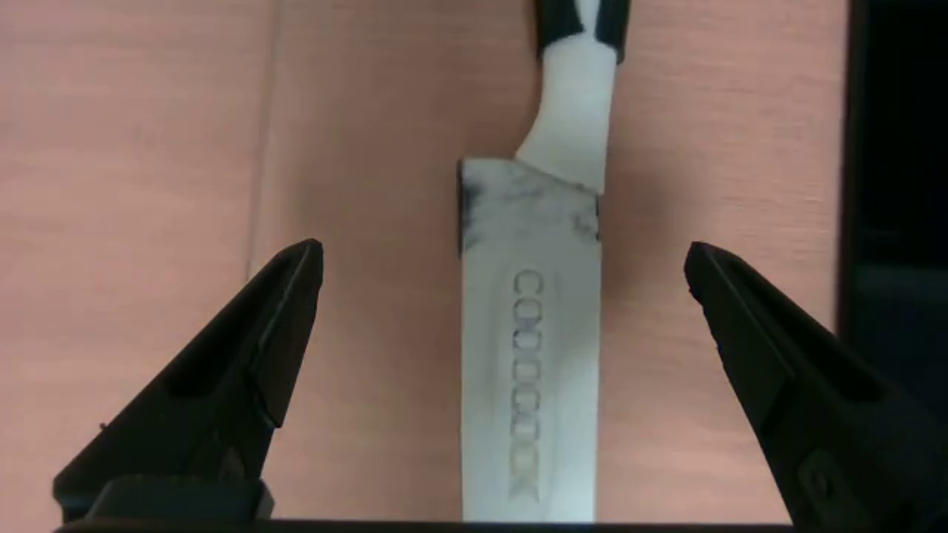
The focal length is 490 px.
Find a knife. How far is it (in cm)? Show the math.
Location: (531, 249)
Edge pixels: (461, 254), (600, 264)
Apparent size = √((600 - 461)² + (264 - 254)²) = 139 px
True size ≈ 4.2 cm
Depth = focal length · true size / apparent size = 490 · 4.2 / 139 = 14.8 cm
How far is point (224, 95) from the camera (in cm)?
16.1
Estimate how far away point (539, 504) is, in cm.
14.3
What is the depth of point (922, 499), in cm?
6.1
